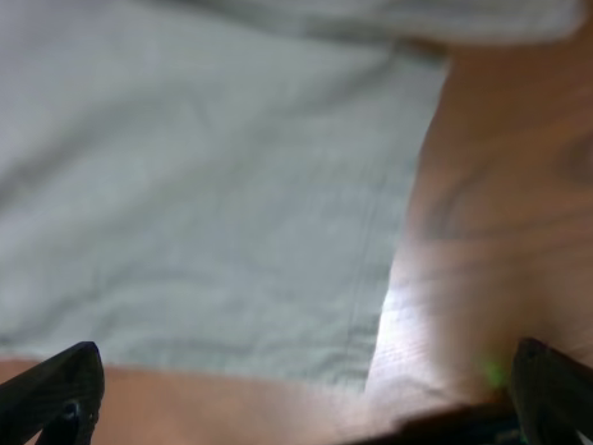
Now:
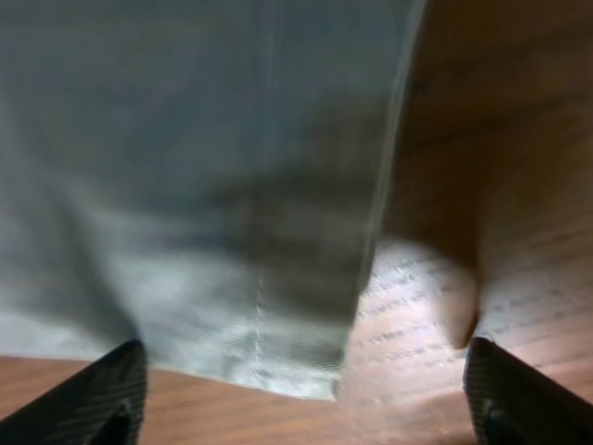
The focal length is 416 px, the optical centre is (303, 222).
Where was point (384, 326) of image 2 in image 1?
[382, 363]
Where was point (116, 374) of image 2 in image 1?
on the gripper
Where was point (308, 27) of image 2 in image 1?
[368, 292]
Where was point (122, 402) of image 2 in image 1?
on the gripper
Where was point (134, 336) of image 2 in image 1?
on the gripper
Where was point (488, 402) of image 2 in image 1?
on the gripper
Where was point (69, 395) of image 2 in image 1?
on the gripper
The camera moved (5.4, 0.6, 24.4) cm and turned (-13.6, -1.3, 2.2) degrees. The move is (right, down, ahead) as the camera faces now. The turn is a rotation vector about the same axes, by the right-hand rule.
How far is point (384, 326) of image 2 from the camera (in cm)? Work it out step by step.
Same point in image 1: (382, 363)
Lens distortion: small
With the camera's turn undone = (382, 363) rotated by (13.6, 1.3, -2.2) degrees = (391, 257)
Shift in y = 257 - 326 = -69 px
Pixels from centre = 257 - 222 = 35 px
Depth = (focal length * move down - pixels from centre * move ahead) / shift = (416 * 0.6 - 35 * 24.4) / (-69) = (249.6 - 854) / (-69) = -604.4 / (-69) = 8.8 cm
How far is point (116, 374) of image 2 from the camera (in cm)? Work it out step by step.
Same point in image 1: it moves with the camera, so can't triangulate
Estimated depth: about 8.0 cm
